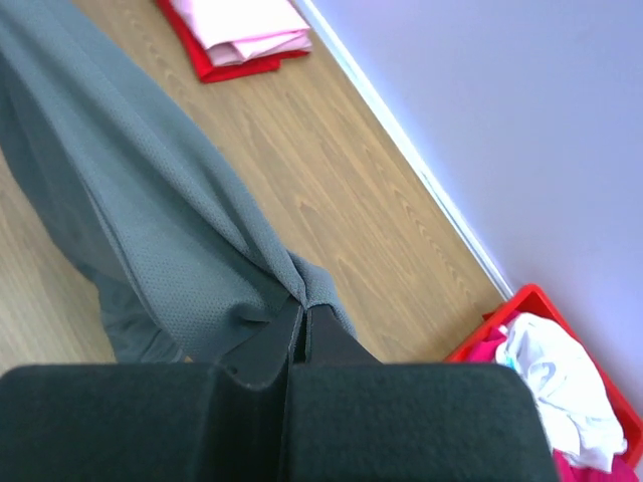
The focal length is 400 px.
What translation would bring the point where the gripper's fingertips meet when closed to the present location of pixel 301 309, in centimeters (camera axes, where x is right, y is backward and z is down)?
(-0.1, 2.9, 0.1)

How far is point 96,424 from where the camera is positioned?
0.031 metres

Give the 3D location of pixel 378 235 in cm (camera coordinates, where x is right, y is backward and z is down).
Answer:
(9.0, -65.9, -1.3)

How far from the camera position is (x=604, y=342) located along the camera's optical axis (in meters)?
0.614

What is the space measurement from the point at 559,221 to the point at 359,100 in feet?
1.340

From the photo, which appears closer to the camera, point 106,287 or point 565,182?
point 106,287

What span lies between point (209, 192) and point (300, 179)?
0.503 m

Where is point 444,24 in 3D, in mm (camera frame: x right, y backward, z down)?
(185, -601, -336)

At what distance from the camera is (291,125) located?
2.239ft

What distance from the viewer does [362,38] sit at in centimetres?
74.5

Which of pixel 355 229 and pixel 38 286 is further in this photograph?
pixel 355 229

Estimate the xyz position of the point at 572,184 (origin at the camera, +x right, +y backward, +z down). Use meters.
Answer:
(0.350, -0.551, -0.083)

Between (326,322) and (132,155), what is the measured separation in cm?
10.1

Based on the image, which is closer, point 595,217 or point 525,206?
point 595,217

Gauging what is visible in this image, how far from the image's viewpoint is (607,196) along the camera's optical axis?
0.520 m

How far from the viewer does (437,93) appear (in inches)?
26.08

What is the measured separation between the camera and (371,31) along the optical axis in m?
0.720

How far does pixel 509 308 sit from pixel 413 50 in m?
0.451

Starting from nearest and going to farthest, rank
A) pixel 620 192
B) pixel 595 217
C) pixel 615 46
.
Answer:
pixel 615 46 < pixel 620 192 < pixel 595 217

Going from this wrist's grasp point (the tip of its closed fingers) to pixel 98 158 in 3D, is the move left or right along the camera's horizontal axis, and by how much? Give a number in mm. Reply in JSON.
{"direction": "left", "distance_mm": 80}

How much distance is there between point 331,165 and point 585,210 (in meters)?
0.389

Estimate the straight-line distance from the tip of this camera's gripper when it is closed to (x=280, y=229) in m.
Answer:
0.462

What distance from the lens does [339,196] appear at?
2.170 ft

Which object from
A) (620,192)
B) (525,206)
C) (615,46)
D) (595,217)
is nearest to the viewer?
(615,46)

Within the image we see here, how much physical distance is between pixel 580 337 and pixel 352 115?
1.801 ft

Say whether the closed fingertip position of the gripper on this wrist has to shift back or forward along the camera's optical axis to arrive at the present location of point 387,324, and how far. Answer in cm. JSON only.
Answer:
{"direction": "forward", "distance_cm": 45.8}

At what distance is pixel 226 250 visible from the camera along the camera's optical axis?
15.1 centimetres
